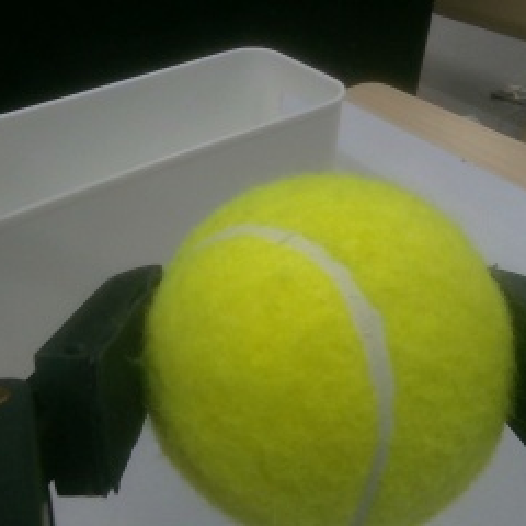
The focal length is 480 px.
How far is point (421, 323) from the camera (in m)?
0.066
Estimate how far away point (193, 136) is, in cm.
31.1
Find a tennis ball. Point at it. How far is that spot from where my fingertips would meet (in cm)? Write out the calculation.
Where the fingertips would meet: pixel (312, 290), depth ≈ 11.2 cm
Tennis ball: pixel (329, 347), depth ≈ 6.3 cm
Ahead = object depth - fingertip depth = 6.3 - 11.2 = -4.9 cm
Right of the fingertips ≈ -0.2 cm
Down from the fingertips ≈ 0.5 cm
Distance = √(ahead² + right² + down²) = √((-4.9)² + (-0.2)² + 0.5²) = 4.9 cm
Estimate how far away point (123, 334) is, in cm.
7.4
